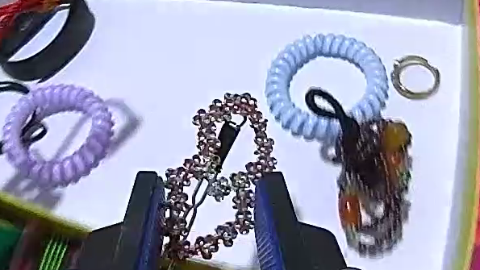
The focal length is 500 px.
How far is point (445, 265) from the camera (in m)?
0.146
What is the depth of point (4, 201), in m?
0.177
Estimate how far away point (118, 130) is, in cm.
22.4
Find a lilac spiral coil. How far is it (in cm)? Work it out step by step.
Position in the image: (53, 99)
Endpoints: (26, 176), (88, 90)
Apparent span = sqrt((88 - 26)^2 + (176 - 90)^2) = 106 px
True span: about 5.0 cm
Depth = focal length * true span / apparent span = 500 * 5.0 / 106 = 23.6 cm
